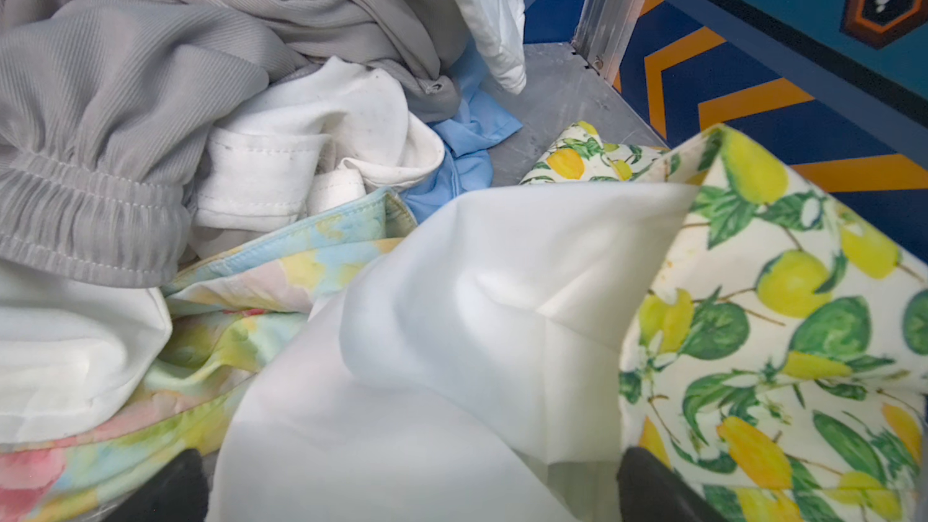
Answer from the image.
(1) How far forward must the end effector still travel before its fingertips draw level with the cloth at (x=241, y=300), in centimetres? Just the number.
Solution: 7.5
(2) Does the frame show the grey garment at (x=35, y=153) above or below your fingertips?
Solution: above
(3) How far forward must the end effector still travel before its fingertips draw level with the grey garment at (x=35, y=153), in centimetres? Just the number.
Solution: 7.1
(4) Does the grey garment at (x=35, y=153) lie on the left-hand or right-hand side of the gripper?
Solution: left
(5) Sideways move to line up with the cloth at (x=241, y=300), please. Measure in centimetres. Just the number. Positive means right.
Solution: -6.5
